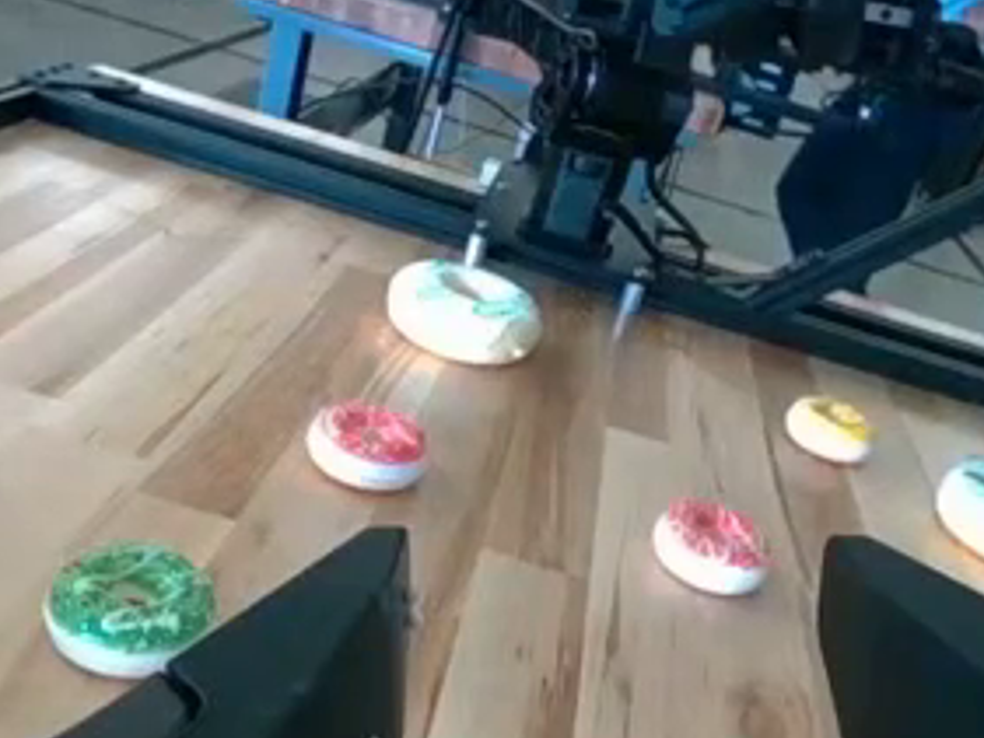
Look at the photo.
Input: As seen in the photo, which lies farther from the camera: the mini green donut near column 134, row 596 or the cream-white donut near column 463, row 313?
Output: the cream-white donut
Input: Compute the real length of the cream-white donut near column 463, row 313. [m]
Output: 0.084 metres
